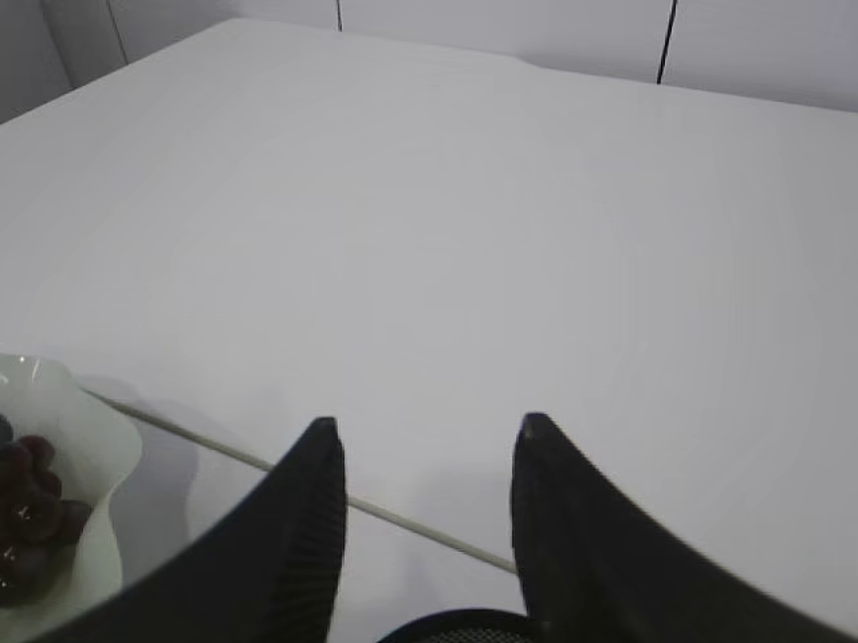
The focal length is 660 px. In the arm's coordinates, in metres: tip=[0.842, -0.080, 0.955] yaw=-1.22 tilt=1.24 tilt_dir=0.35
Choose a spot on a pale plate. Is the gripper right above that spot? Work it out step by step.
Pale plate: at (101, 469)
Going straight down, the gripper lands at: (423, 609)
Offset right in the picture ≈ -0.139 m
Offset up in the picture ≈ 0.091 m
Picture right, in the arm's axes = (cos(yaw), sin(yaw)) = (cos(-1.22), sin(-1.22)) = (0.344, -0.939)
Picture up, in the arm's axes = (-sin(yaw), cos(yaw)) = (0.939, 0.344)
Move = offset right × picture right + offset up × picture up = -0.139 × (0.344, -0.939) + 0.091 × (0.939, 0.344) = (0.038, 0.162) m
Goal = tip + move = (0.842, -0.080) + (0.038, 0.162) = (0.880, 0.082) m
Length of the move = √(0.038² + 0.162²) = 0.166 m
Lined up (within 0.02 m)? 0.166 ≥ 0.02, so no
